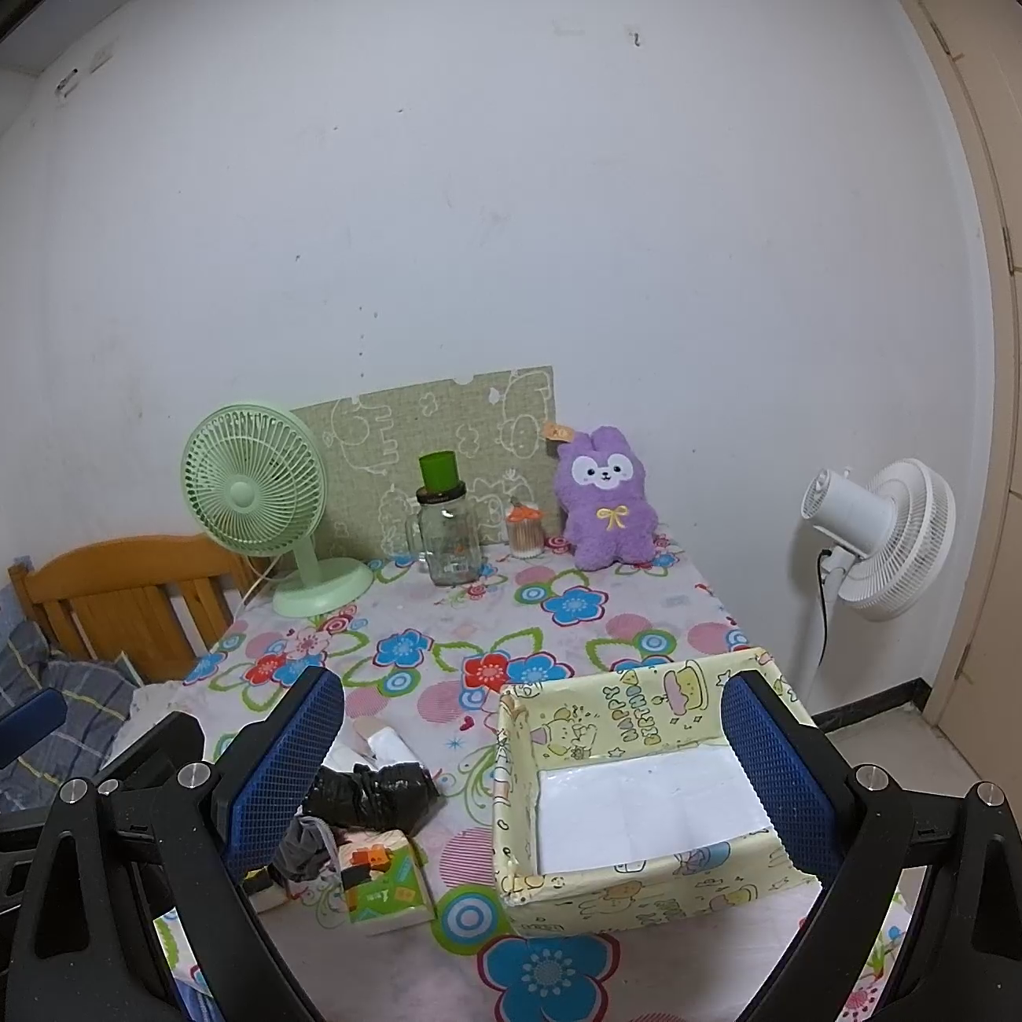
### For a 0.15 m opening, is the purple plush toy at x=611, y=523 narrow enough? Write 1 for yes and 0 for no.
1

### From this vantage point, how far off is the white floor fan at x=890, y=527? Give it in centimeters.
62.5 cm.

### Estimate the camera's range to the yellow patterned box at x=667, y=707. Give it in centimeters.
32.6 cm.

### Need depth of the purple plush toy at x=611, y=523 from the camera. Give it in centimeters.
66.6 cm.

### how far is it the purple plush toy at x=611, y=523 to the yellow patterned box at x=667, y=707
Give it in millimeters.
369 mm.

